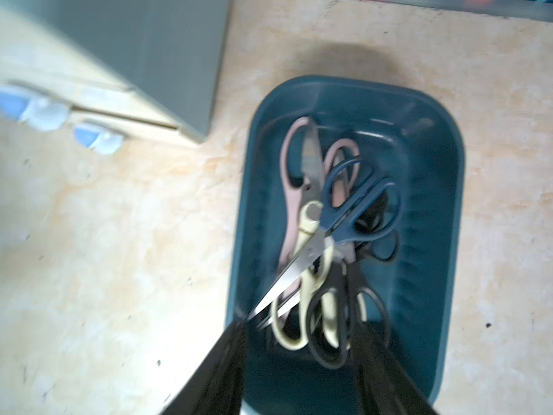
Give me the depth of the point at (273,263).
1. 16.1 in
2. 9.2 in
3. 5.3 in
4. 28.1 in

2

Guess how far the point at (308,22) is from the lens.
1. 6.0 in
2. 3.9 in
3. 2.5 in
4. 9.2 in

4

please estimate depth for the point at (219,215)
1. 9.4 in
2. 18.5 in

1

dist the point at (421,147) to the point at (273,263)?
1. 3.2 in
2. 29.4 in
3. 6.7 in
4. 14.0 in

3

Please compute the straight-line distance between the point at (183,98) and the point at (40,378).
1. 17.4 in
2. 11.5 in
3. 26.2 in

2

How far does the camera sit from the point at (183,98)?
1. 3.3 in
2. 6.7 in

2

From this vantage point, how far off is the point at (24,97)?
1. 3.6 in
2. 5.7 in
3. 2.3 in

2

